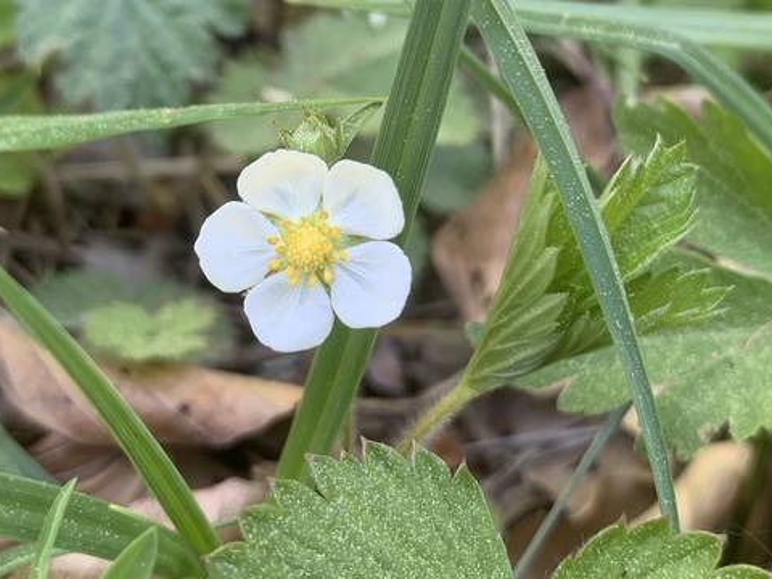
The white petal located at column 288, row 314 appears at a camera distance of 5.7 inches.
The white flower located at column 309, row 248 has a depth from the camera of 5.7 inches.
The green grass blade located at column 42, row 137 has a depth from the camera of 6.1 inches.
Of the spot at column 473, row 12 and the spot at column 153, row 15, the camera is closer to the spot at column 473, row 12.
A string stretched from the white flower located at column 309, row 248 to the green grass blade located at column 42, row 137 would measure 1.1 inches.
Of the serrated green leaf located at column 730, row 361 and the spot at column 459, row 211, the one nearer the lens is the serrated green leaf located at column 730, row 361.
